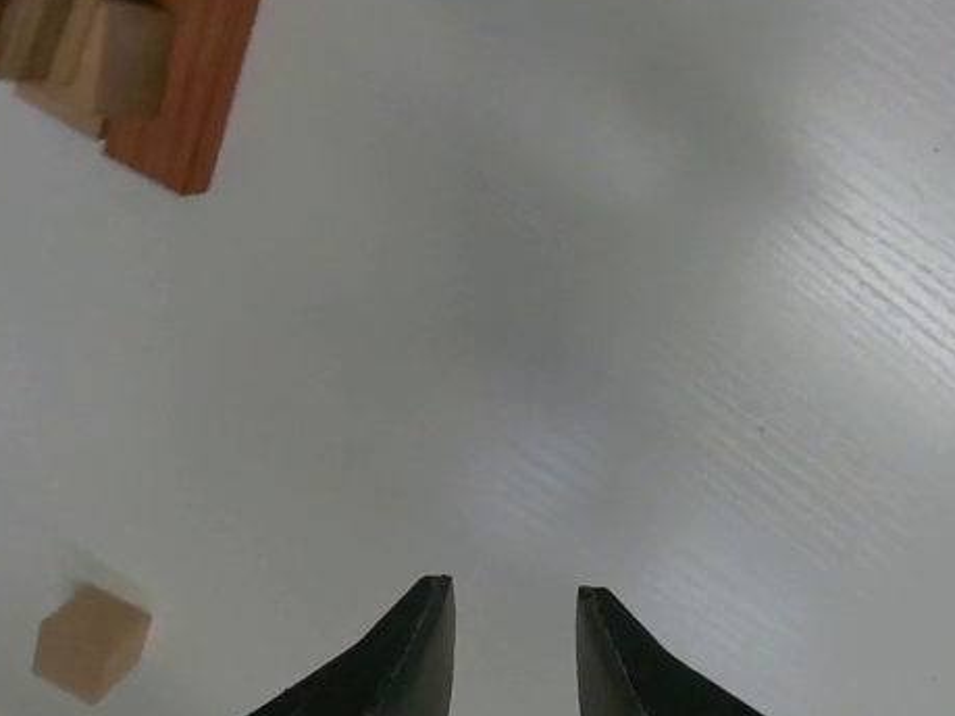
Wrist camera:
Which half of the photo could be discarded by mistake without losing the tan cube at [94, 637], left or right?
Right
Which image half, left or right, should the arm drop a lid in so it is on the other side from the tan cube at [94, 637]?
Right
